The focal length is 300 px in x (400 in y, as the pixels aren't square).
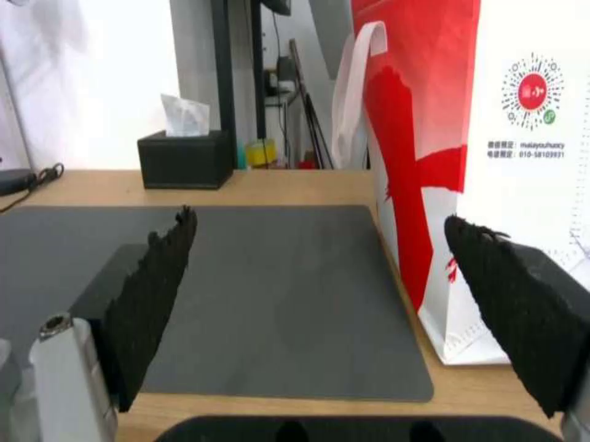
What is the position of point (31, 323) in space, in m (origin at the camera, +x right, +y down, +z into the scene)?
(-0.331, 0.098, 0.371)

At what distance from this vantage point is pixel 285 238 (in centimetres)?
51.8

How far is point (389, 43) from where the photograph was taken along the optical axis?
29.0 centimetres

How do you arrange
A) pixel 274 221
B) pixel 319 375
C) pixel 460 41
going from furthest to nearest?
pixel 274 221 → pixel 319 375 → pixel 460 41

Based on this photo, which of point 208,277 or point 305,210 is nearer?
point 208,277

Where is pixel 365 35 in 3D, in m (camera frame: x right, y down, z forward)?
(0.068, -0.134, 0.291)

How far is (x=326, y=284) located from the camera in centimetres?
41.3

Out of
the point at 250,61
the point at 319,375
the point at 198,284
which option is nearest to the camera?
the point at 319,375

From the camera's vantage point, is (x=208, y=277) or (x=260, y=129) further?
(x=260, y=129)

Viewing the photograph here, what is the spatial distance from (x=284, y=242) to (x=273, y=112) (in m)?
1.572

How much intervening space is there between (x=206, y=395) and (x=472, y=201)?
10.80 inches

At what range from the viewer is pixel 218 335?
13.58 inches

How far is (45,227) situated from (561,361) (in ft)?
2.477

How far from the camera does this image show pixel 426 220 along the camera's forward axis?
284 mm

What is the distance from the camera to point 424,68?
0.863ft

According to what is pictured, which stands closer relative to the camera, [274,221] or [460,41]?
[460,41]

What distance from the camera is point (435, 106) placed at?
26.1 cm

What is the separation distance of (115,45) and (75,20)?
118 millimetres

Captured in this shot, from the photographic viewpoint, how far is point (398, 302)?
375mm

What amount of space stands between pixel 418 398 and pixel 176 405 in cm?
22.3

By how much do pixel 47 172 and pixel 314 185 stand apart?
0.734 m

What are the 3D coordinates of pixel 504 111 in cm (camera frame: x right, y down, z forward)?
(16.7, -6.5, 23.8)

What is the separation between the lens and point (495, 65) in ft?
0.767
